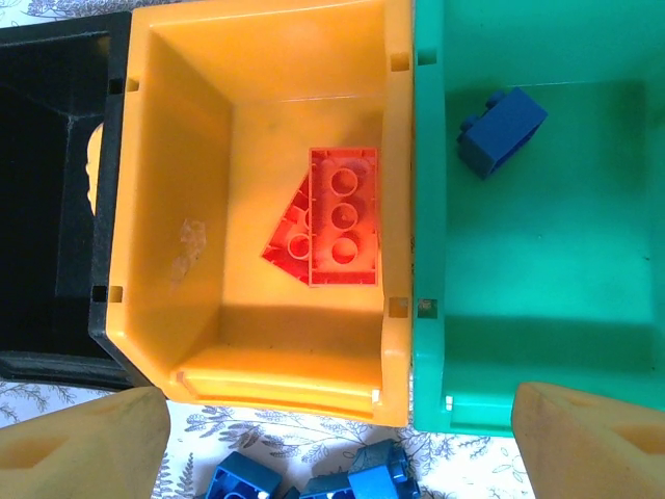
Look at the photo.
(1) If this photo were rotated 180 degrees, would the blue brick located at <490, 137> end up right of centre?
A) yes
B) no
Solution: B)
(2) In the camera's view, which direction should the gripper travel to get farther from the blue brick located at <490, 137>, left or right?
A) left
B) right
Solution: A)
